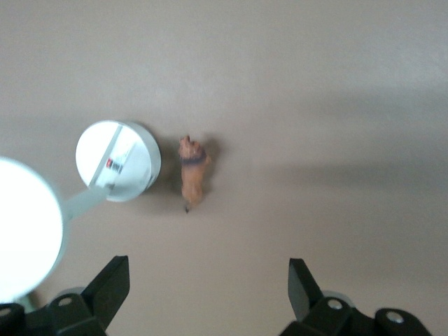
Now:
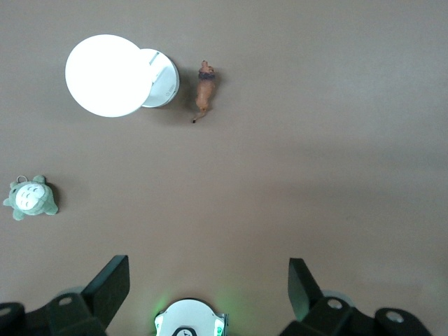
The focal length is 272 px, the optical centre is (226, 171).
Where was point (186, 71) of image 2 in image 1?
[169, 141]
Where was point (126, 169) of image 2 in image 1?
hidden
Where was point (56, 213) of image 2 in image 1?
hidden
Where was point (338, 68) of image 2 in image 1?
[411, 113]
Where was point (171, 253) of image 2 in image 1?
out of view
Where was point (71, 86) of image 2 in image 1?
out of view
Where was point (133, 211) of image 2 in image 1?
[126, 320]
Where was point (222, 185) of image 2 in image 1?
[239, 290]
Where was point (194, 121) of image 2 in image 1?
[187, 210]
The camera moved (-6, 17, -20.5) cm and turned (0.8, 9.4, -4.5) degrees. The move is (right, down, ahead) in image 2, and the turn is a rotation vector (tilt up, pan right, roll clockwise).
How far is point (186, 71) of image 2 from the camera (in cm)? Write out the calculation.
Same point in image 1: (169, 141)
Lens distortion: small
With the camera's turn undone = (169, 141) rotated by (-0.8, -9.4, 4.5) degrees = (123, 137)
Disparity in y = 137 - 71 = 66 px
Pixels from centre = 137 - 171 = -34 px
Depth = (focal length * move down - pixels from centre * move ahead) / disparity = (272 * 17 - (-34) * (-20.5)) / 66 = (4624 - 697) / 66 = 3927 / 66 = 59.5 cm
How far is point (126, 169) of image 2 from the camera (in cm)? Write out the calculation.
Same point in image 1: hidden, so can't triangulate
Depth by eye ~ 64.4 cm
